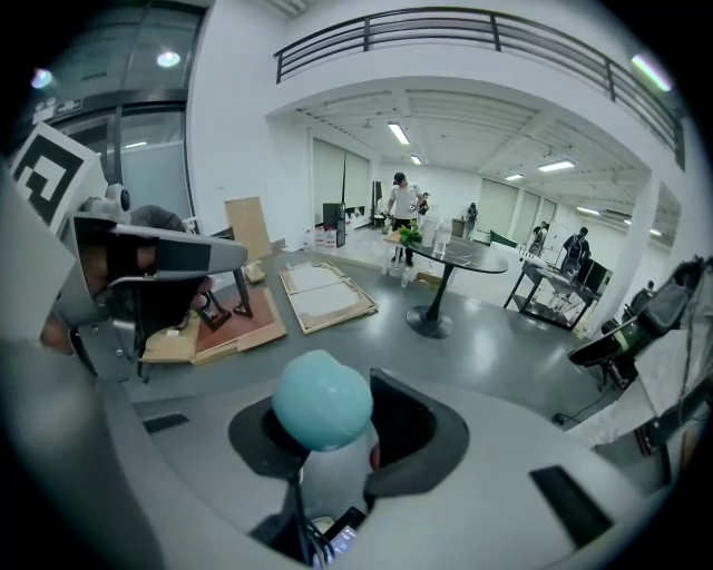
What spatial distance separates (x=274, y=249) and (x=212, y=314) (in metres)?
1.873

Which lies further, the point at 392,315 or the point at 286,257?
the point at 286,257

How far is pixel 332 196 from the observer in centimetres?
418.0

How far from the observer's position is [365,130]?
10.626 ft

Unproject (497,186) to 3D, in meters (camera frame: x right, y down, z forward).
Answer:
(5.594, -3.937, 4.927)

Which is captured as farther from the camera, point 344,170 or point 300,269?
point 344,170

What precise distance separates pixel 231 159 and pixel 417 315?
3072 millimetres

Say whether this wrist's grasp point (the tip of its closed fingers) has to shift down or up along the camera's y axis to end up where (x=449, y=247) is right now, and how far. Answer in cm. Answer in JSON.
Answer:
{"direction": "up", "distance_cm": 30.7}

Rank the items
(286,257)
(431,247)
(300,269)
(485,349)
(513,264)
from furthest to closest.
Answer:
(513,264), (286,257), (300,269), (485,349), (431,247)

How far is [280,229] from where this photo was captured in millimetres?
2870

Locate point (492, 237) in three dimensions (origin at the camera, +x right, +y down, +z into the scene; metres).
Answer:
(5.825, -2.046, 5.879)

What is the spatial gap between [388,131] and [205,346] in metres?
5.097

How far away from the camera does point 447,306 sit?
5.461 feet

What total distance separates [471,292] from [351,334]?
7.616 feet

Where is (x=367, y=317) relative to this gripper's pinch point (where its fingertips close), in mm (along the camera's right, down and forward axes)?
(102, 234, 1363)

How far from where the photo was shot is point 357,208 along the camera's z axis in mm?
5525

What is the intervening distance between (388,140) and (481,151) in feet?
8.466

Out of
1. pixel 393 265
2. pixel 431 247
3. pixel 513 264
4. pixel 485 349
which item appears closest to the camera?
pixel 431 247

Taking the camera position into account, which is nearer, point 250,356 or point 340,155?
point 250,356

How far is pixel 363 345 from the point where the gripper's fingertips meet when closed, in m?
1.162

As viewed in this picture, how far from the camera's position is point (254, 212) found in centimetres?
226.5

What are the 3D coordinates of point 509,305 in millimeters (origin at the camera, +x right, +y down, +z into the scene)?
(2414, 316, 2100)

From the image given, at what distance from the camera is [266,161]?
7.125 ft

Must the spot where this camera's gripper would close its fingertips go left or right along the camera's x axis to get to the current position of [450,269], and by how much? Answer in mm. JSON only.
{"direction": "right", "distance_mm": 706}

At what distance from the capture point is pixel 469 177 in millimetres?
5099

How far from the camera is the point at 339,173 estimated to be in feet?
13.543

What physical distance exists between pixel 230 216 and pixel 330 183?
280.8 cm
